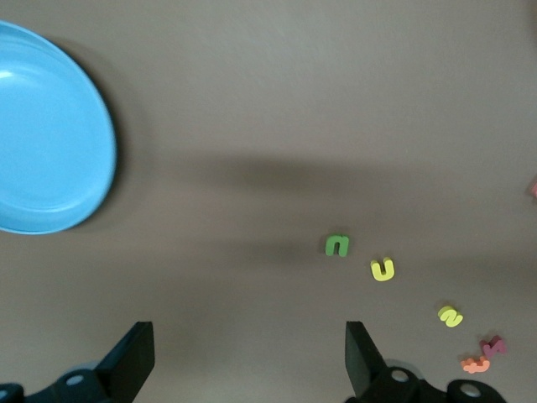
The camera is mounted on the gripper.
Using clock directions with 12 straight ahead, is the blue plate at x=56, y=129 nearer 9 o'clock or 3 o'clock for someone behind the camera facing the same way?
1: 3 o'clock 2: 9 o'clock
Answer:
2
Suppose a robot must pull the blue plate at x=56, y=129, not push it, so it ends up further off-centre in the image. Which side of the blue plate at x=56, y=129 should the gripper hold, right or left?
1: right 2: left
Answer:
2
